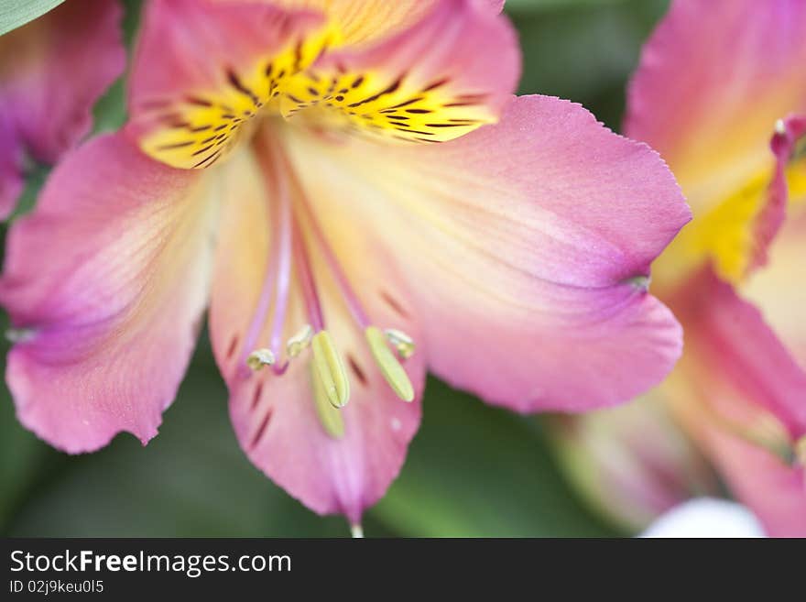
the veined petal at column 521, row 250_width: 1.2 inches
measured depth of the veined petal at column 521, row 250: 5.8 inches
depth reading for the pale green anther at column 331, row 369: 5.8 inches
